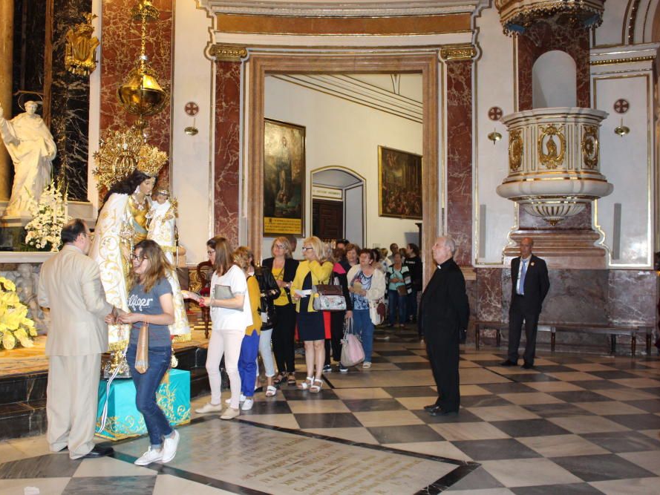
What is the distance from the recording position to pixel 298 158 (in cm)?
1493

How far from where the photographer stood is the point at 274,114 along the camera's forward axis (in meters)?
14.3

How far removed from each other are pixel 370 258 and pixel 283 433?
3338mm

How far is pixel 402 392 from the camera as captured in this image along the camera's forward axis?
22.0 ft

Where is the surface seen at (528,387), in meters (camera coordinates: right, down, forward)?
(2.13, 1.50, 7.01)

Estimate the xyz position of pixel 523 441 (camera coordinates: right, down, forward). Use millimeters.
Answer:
(1474, 1480, 5008)

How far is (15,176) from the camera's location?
28.5ft

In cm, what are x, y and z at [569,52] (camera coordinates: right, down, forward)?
(378, -308, 1035)

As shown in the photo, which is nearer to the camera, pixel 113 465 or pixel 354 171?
pixel 113 465

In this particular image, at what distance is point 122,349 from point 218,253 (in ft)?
3.67

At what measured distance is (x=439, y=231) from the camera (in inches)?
424

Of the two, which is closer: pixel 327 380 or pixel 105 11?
pixel 327 380

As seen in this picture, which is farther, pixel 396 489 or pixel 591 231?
pixel 591 231

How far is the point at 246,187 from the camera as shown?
10.8 m

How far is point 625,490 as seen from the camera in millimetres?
3971

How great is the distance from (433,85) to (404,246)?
8677 millimetres

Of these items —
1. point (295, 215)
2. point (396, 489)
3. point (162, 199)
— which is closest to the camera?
point (396, 489)

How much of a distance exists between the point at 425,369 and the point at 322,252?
94.0 inches

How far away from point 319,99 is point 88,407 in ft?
40.5

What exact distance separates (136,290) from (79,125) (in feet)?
21.9

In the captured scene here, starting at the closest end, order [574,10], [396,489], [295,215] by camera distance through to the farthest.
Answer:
[396,489] < [574,10] < [295,215]

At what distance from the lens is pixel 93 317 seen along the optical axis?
14.4 feet

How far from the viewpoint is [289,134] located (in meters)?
14.7
